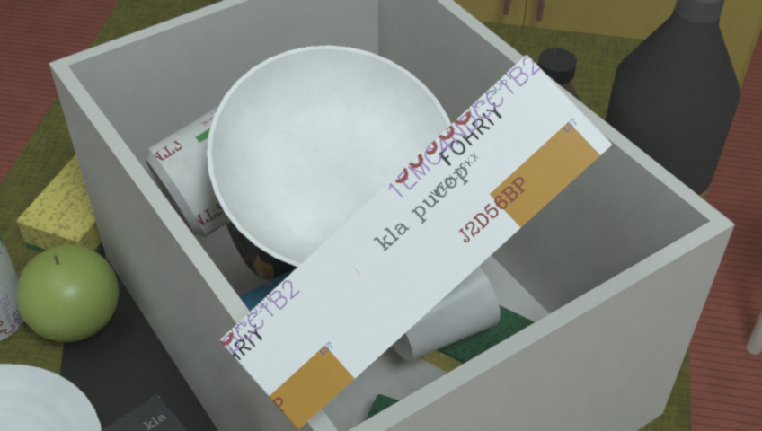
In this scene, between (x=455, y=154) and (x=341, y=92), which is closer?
(x=455, y=154)

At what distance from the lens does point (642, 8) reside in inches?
67.87

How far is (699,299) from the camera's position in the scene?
68.0 cm

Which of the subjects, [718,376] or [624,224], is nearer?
[624,224]

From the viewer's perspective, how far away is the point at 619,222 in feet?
2.354

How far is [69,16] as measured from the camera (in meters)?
2.617

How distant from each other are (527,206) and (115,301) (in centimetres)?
45.8

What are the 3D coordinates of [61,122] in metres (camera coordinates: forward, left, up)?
(1.032, 0.331, 0.096)

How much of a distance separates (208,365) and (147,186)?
13.7 centimetres

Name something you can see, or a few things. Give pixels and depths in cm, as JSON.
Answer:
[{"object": "box", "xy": [415, 241], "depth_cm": 48.4}]

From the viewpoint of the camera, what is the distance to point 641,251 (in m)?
0.710

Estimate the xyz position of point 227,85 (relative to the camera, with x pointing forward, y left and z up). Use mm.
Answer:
(846, 130, 110)

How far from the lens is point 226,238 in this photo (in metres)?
0.916

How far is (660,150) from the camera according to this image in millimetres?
701

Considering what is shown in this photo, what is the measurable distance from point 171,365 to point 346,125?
25.2 cm

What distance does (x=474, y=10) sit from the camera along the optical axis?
183.5 cm

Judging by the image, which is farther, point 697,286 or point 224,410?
point 224,410

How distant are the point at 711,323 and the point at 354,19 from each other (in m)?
1.293
